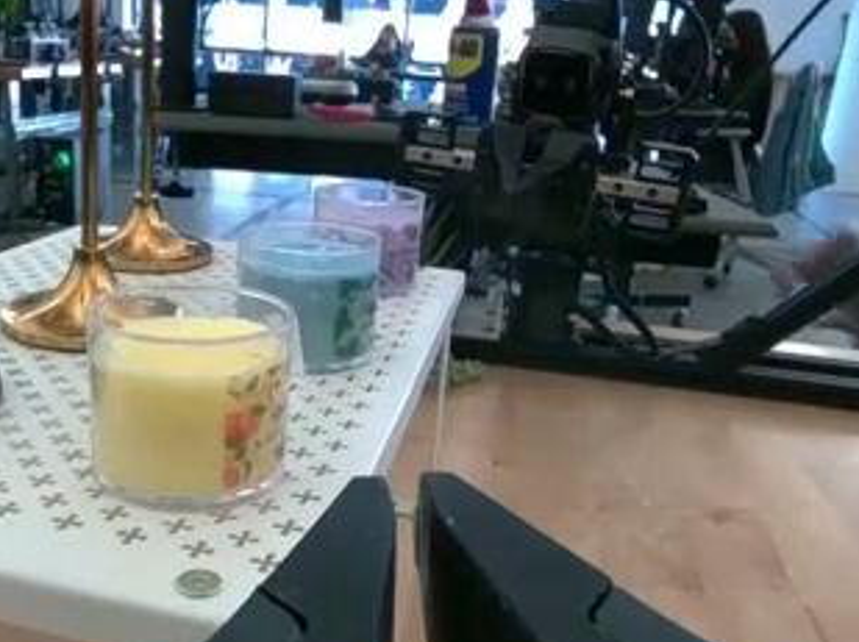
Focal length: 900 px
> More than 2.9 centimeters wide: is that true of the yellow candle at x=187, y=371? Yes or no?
yes
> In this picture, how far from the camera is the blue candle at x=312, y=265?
about 30.0 centimeters
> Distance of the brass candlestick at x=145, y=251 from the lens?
about 42.4 centimeters
